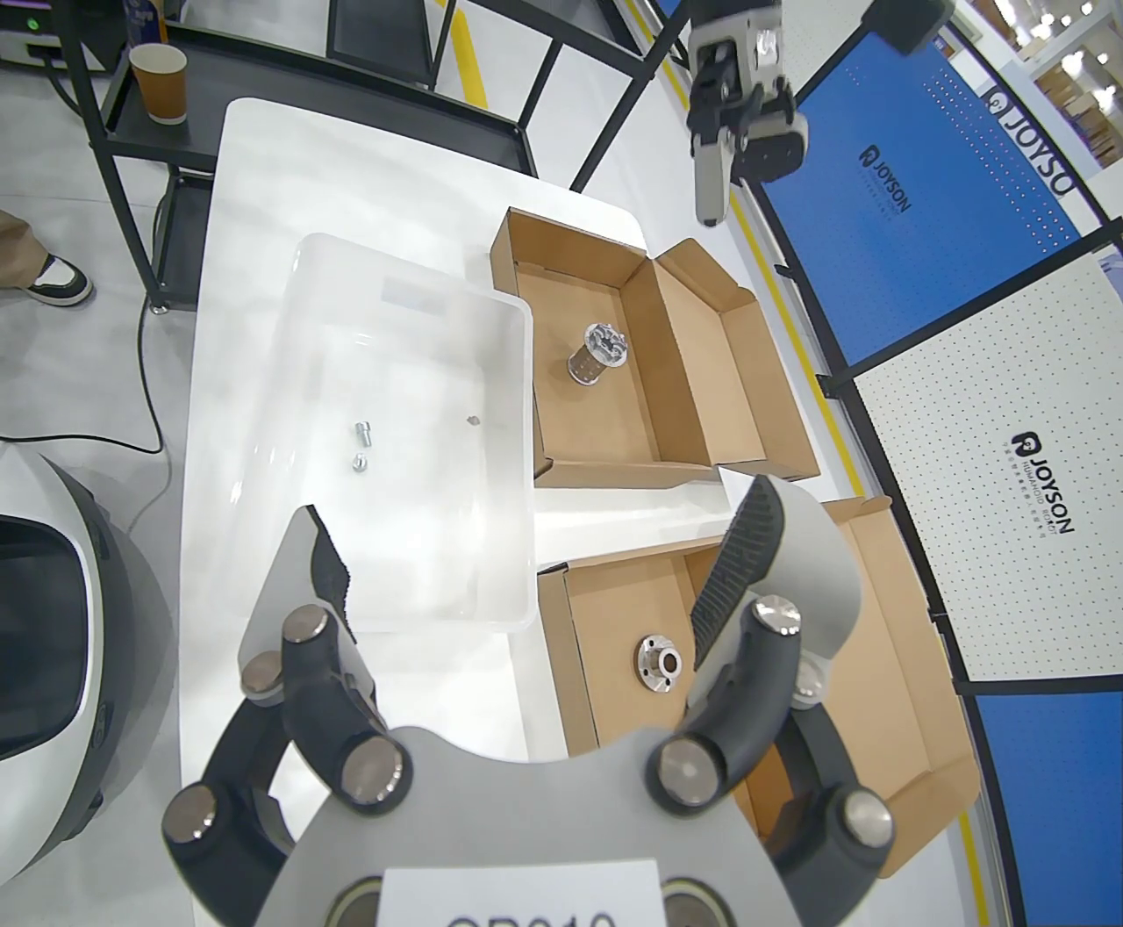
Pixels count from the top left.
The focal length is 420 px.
Operator: real length of the paper cup seen at (158, 66)? Tell me briefly.
Robot: That's around 118 millimetres.
